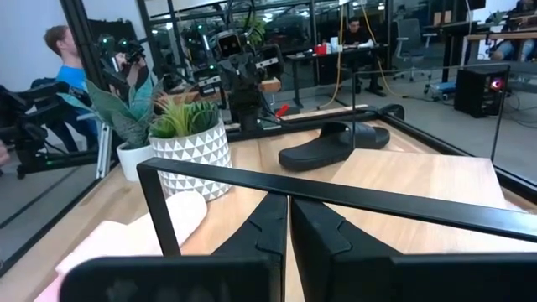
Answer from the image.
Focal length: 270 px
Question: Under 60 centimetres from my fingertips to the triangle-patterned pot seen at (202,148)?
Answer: yep

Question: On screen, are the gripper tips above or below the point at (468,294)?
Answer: above

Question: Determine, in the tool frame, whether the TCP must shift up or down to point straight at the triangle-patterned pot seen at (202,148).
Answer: down

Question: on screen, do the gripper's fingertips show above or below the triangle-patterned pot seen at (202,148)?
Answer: below

